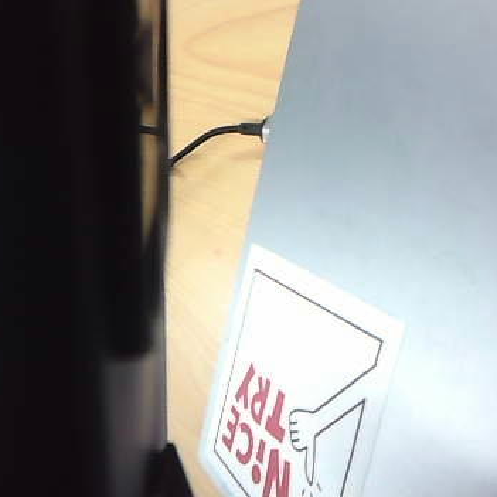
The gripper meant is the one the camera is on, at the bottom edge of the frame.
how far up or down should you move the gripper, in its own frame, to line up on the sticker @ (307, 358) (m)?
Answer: down by 0.066 m
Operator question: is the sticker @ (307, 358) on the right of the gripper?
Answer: yep
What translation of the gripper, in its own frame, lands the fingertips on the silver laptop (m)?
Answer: right by 0.073 m; up by 0.005 m; forward by 0.088 m
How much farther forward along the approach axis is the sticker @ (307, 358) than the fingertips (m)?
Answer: 0.095 m
